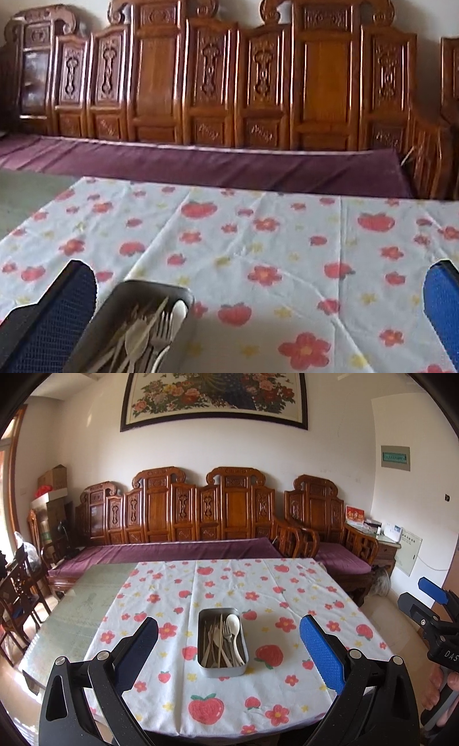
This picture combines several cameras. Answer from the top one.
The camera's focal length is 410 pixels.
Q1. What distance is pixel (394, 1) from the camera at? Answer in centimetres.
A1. 137.8 cm or so.

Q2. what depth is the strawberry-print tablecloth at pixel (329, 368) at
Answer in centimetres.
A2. It's roughly 48.5 cm from the lens.

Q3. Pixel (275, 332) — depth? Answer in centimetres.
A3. 55.8 cm.

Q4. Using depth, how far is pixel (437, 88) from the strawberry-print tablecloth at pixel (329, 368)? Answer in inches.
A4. Close to 53.4 in.

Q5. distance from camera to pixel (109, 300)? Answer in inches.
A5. Roughly 22.0 in from the viewpoint.

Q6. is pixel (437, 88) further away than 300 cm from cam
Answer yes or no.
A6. no

